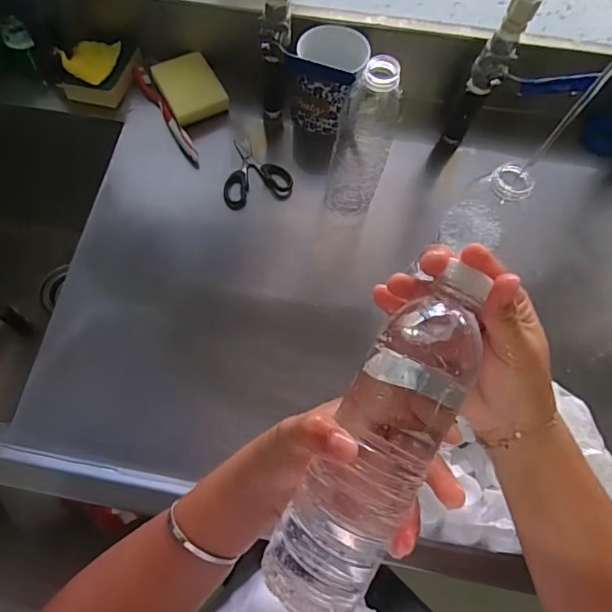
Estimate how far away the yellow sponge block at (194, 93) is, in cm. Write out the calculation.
Edge pixels: (173, 58), (208, 118)
Real size across the view: about 9.8 cm
Apparent size = sqrt((208 - 173)^2 + (118 - 58)^2) = 69 px
Focal length: about 470 px
Depth = focal length * real size / apparent size = 470 * 9.8 / 69 = 66.8 cm
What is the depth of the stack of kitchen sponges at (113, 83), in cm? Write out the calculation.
Edge pixels: (63, 95), (139, 51)
Real size across the view: about 12.5 cm
Apparent size = sqrt((139 - 63)^2 + (95 - 51)^2) = 88 px
Depth = focal length * real size / apparent size = 470 * 12.5 / 88 = 66.8 cm
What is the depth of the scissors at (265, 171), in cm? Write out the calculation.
Edge pixels: (223, 184), (294, 184)
Real size across the view: about 9.5 cm
Apparent size = 294 - 223 = 71 px
Depth = focal length * real size / apparent size = 470 * 9.5 / 71 = 62.9 cm
